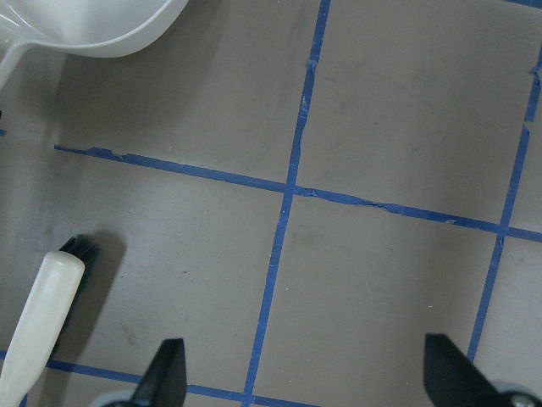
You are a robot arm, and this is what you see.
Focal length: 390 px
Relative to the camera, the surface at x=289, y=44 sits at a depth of 40.0 centimetres.
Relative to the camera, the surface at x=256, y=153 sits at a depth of 41.1 centimetres.
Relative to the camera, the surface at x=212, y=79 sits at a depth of 40.3 centimetres.
